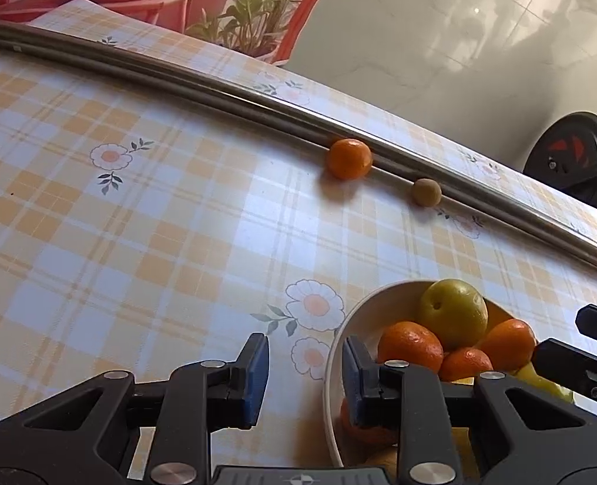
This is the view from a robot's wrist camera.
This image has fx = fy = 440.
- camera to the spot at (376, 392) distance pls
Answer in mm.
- Around 100 mm
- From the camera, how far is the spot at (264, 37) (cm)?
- Around 103.7 cm
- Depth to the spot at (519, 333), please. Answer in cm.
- Around 26.1 cm
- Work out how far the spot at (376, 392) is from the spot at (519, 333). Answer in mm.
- Around 206 mm
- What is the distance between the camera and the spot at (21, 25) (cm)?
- Around 32.5 cm
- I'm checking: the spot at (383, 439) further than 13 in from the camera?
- No
